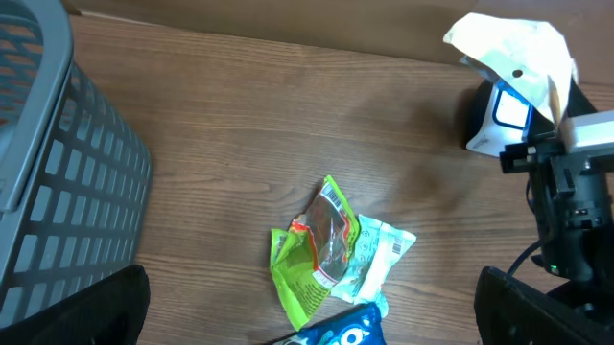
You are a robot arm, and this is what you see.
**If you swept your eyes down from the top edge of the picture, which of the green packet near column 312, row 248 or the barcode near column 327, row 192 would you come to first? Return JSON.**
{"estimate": "the barcode"}

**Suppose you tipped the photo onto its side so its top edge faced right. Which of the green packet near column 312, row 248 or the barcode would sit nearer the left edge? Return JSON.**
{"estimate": "the green packet"}

